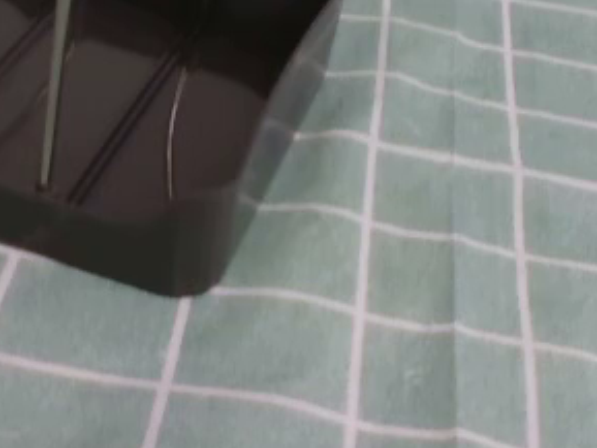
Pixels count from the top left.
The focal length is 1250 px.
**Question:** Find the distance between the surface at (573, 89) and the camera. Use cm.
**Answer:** 45.9 cm

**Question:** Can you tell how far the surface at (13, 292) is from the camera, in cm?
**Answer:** 33.0 cm

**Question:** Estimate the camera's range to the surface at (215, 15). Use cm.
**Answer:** 44.4 cm

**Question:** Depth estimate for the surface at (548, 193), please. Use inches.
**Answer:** 16.0 in

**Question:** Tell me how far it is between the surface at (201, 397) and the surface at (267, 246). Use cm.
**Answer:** 6.3 cm

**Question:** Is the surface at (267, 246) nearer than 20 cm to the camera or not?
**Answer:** No

